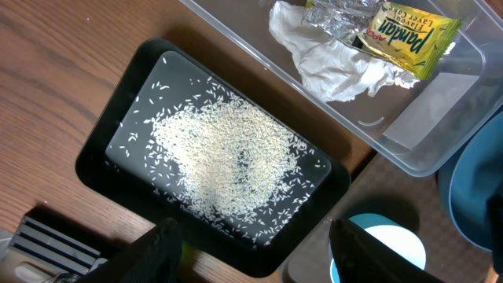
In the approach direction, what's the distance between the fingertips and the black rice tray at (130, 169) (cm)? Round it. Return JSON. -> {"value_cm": 20}
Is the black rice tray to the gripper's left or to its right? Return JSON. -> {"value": "left"}
